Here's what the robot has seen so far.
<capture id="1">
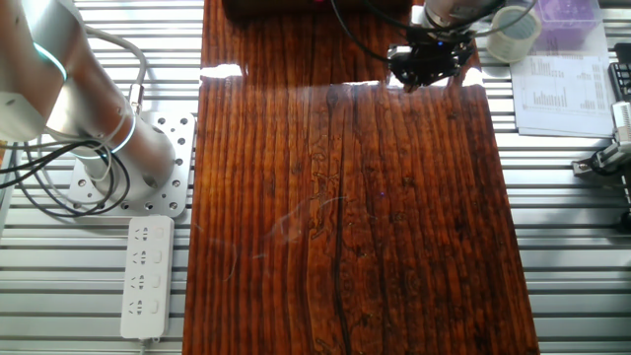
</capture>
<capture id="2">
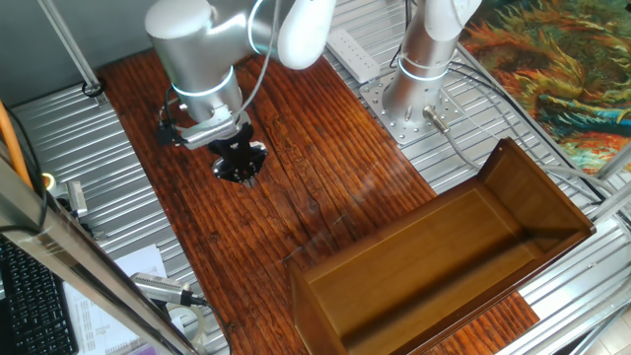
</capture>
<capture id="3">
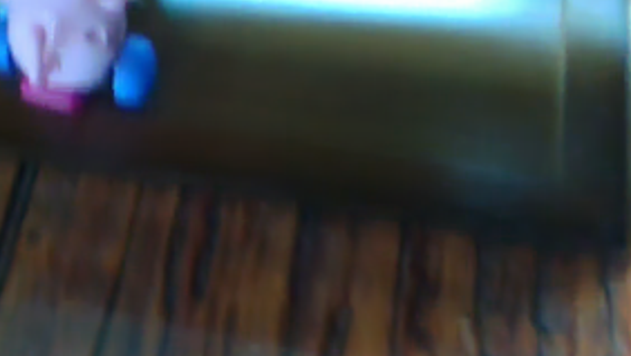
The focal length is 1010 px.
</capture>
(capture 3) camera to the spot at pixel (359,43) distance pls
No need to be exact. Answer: It's roughly 37 cm from the lens.
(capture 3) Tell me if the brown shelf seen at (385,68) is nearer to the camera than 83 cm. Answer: Yep.
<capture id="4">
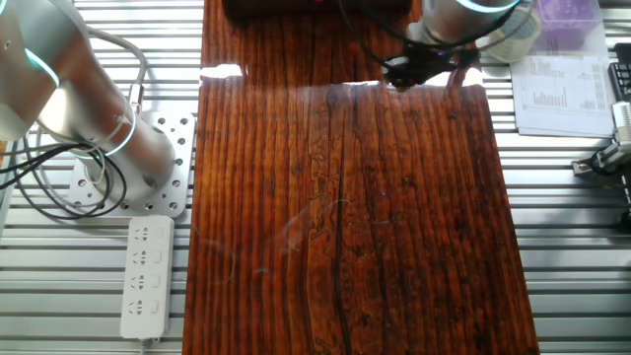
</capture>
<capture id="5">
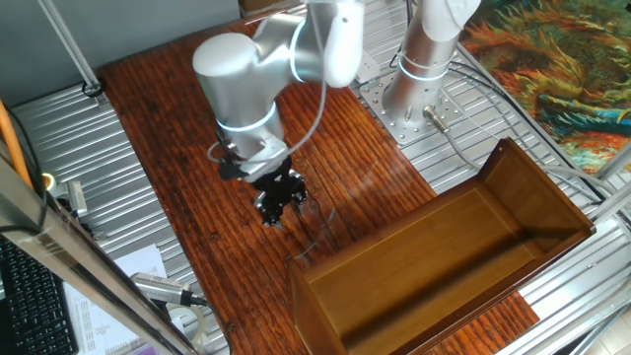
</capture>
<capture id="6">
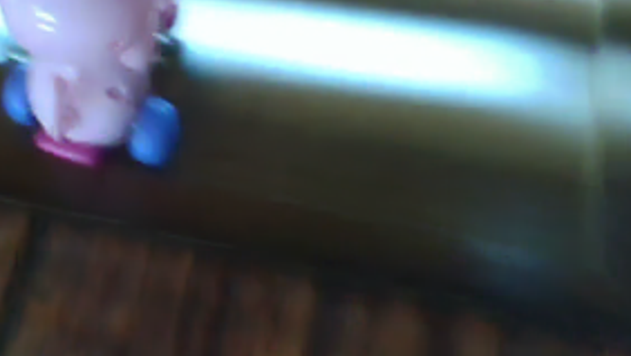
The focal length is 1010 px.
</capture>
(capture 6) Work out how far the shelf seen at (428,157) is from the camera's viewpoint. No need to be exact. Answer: I'd say 36 cm.
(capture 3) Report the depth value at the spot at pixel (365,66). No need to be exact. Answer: Close to 37 cm.
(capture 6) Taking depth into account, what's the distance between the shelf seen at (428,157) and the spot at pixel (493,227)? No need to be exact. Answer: Roughly 3 cm in a straight line.
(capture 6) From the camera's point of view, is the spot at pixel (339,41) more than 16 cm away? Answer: Yep.
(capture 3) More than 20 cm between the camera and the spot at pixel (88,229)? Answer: Yep.
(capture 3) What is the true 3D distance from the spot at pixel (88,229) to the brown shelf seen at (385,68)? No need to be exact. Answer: Best guess: 12 cm.
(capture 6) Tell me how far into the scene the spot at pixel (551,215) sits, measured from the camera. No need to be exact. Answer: 36 cm.
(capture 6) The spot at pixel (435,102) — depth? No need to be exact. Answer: Close to 37 cm.
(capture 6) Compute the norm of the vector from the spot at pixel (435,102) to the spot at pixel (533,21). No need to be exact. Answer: That's roughly 5 cm.
